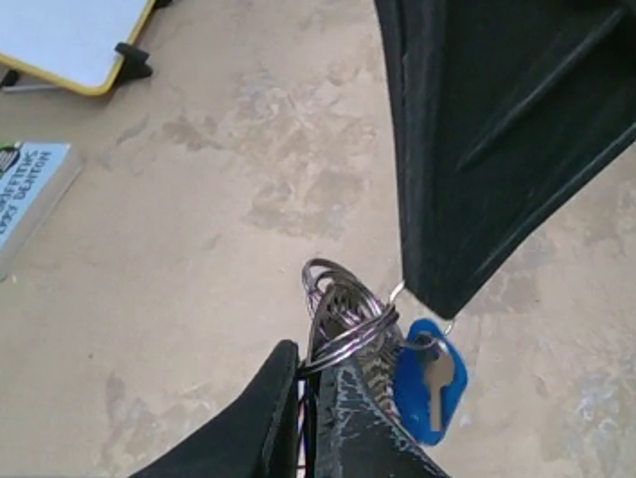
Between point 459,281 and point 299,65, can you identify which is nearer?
point 459,281

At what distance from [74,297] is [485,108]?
430 mm

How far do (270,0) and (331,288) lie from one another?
65.9 centimetres

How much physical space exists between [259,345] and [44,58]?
1.197 ft

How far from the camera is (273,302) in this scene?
1.572ft

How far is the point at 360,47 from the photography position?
667mm

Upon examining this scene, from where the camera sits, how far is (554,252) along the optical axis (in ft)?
1.523

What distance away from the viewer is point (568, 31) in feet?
0.493

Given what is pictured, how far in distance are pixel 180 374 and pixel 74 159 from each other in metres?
0.249

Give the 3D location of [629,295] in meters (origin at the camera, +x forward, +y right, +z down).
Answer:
(0.431, 0.197, 0.036)

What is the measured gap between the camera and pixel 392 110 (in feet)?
0.548

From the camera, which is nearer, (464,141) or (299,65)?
(464,141)

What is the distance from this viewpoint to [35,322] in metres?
0.510

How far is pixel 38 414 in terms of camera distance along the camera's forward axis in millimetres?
455

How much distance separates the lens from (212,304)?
490mm

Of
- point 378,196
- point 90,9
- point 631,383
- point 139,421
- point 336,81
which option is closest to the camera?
point 631,383

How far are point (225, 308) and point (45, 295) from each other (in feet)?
0.472

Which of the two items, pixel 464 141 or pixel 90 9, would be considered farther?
pixel 90 9

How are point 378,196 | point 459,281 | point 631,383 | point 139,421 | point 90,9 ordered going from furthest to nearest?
point 90,9 > point 378,196 > point 139,421 > point 631,383 > point 459,281

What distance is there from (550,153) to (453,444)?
265 millimetres

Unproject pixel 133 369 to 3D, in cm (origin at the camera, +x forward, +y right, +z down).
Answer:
(46.5, -12.1, 8.6)

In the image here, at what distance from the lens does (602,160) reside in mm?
155

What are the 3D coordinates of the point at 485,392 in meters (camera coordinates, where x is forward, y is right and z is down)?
(0.405, 0.099, 0.090)
